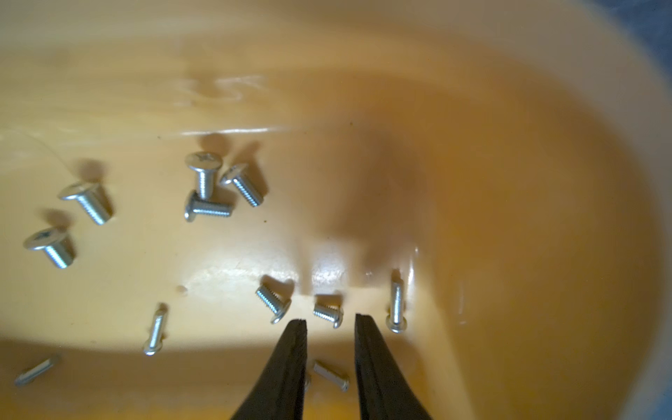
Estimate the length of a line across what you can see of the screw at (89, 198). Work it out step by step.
True size ≈ 1.0 cm
Edges: (83, 207), (99, 184)
Size in the image = √((99 - 83)² + (207 - 184)²) = 28 px
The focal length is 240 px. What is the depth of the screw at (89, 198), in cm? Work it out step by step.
Depth = focal length · true size / size in the image = 240 · 1.0 / 28 = 8.6 cm
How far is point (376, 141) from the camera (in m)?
0.085
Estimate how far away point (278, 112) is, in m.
0.081
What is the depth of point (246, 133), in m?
0.083
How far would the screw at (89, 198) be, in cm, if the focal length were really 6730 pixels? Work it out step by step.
Depth = focal length · true size / size in the image = 6730 · 1.0 / 28 = 240.4 cm
